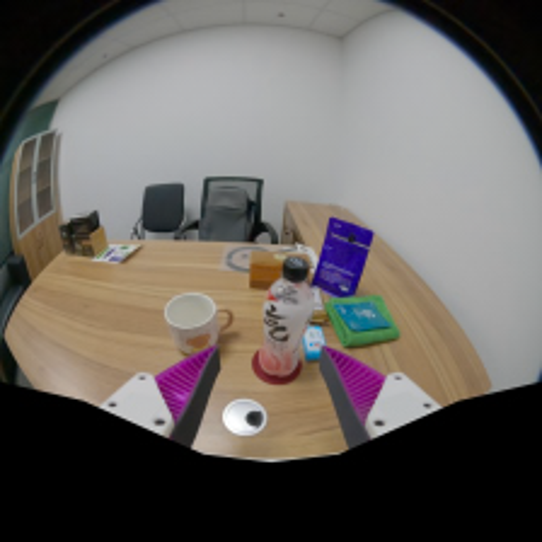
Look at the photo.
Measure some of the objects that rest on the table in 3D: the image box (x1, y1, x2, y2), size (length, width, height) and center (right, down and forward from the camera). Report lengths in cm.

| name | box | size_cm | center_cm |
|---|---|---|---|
| white mug | [165, 293, 232, 353] | [11.0, 9.7, 9.0] | [-13.1, 10.2, 36.3] |
| green cloth | [324, 295, 399, 348] | [17.9, 8.9, 2.4] | [20.2, 13.1, 43.0] |

